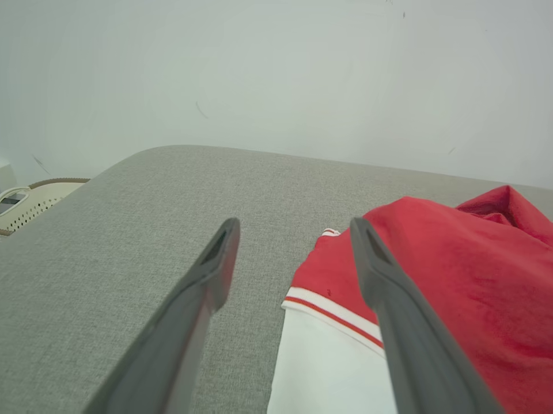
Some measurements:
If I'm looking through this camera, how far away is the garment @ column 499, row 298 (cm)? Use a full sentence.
From the lens, the garment @ column 499, row 298 is about 18 cm away.
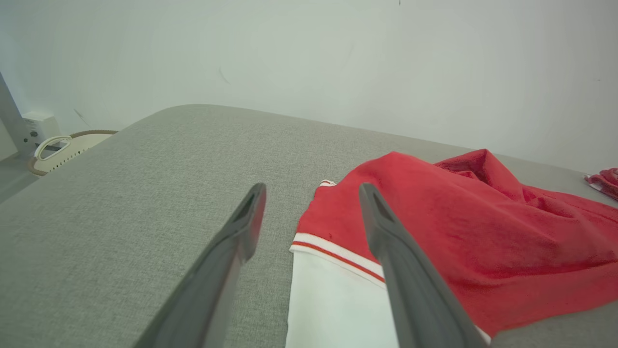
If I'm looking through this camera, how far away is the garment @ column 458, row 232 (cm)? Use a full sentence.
From the lens, the garment @ column 458, row 232 is about 18 cm away.
